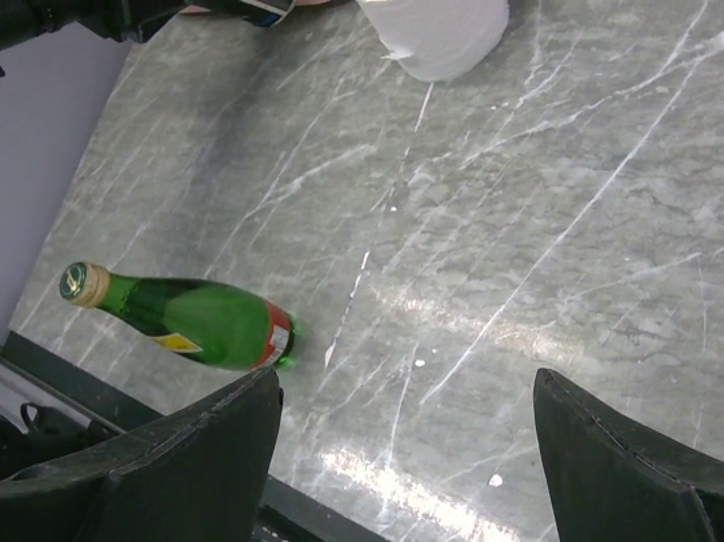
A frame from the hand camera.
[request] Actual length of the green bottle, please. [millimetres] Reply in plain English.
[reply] My estimate is 181 mm.
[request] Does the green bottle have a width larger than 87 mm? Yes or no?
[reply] No
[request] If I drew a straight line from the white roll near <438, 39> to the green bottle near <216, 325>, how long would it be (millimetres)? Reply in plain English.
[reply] Roughly 293 mm in a straight line.
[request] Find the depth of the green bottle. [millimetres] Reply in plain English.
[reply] About 395 mm from the camera.
